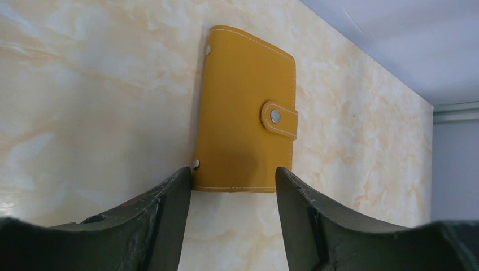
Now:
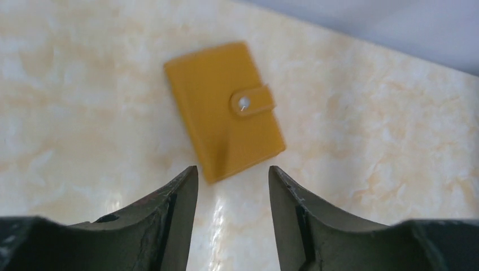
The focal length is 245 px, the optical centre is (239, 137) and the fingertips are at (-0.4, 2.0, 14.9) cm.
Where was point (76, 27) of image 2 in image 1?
out of view
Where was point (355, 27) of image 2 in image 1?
[363, 41]
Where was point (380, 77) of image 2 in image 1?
[375, 90]
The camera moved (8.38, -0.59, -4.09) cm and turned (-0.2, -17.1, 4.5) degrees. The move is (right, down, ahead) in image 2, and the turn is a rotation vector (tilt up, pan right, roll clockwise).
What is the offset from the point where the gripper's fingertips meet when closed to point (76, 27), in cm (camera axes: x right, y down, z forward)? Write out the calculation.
In image 1: out of view, so can't triangulate
Estimated depth ≈ 18.4 cm
Right of the camera ≈ -12.4 cm
Down from the camera ≈ -8.3 cm
From the fingertips = (right, down, depth) - fingertips = (-12.4, -8.3, 18.4) - (-0.4, 2.0, 14.9) = (-12.0, -10.3, 3.5) cm
Would closing now pinch that exact spot? no
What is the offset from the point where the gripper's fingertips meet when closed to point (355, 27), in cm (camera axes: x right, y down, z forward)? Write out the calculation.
In image 1: (363, 41)
Lens distortion: small
Corrected for the turn = (363, 41) rotated by (0.2, 17.1, -4.5) degrees = (464, 3)
Parallax in x = 464 - 355 = 109 px
Pixels from centre = 464 - 239 = 225 px
Depth = (focal length × move right - pixels from centre × move ahead) / parallax = (245 × 8.38 - 225 × (-4.09)) / 109 = (2053.1 - (-920.25)) / 109 = 2973.35 / 109 = 27.3 cm
Right of the camera ≈ 13.0 cm
Down from the camera ≈ -12.3 cm
From the fingertips = (right, down, depth) - fingertips = (13.0, -12.3, 27.3) - (-0.4, 2.0, 14.9) = (13.4, -14.3, 12.4) cm
Would closing now pinch that exact spot? no
